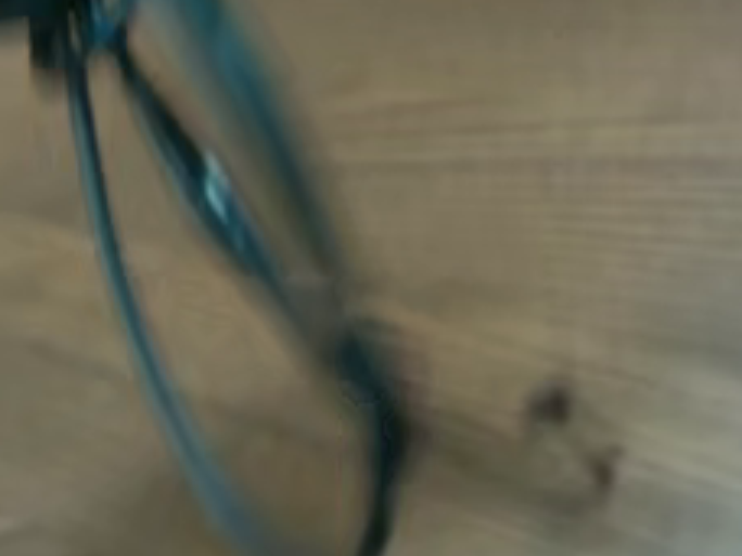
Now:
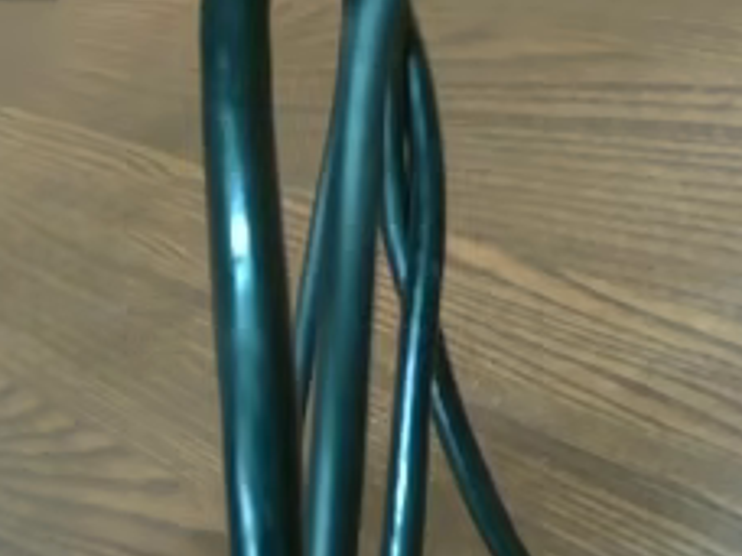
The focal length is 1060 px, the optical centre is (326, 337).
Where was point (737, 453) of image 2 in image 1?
[624, 474]
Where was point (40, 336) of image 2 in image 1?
out of view
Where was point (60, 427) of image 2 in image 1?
out of view
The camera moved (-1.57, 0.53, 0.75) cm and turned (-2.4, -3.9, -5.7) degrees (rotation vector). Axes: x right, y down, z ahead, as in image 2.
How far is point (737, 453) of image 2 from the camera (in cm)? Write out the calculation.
Same point in image 1: (624, 474)
Lens distortion: small
With the camera's turn undone = (624, 474) rotated by (2.4, 3.9, 5.7) degrees = (688, 465)
Disparity in x = 688 - 737 = -49 px
Pixels from centre = 688 - 326 = 362 px
Depth = (focal length * move right - pixels from centre * move ahead) / disparity = (1060 * (-1.57) - 362 * 0.75) / (-49) = (-1664.2 - 271.5) / (-49) = -1935.7 / (-49) = 39.5 cm
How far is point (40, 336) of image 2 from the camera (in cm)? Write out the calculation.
Same point in image 1: out of view, so can't triangulate
Depth: about 60.3 cm
